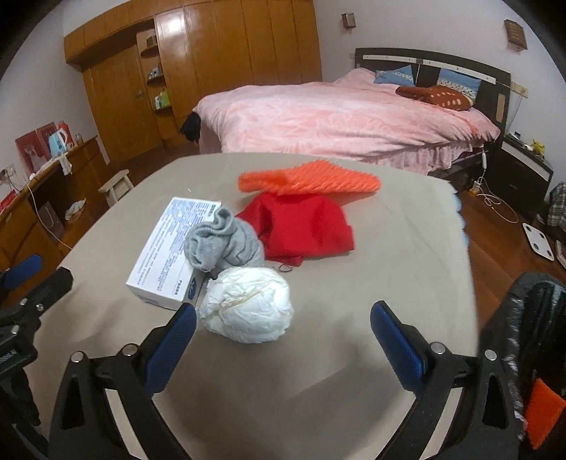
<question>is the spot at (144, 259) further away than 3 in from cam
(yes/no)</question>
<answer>yes</answer>
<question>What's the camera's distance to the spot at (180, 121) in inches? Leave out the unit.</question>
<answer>93.0</answer>
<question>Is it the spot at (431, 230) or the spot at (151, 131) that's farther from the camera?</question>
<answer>spot at (151, 131)</answer>
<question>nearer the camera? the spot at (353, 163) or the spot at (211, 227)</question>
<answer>spot at (211, 227)</answer>
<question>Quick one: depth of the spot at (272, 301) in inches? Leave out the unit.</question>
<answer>5.1</answer>
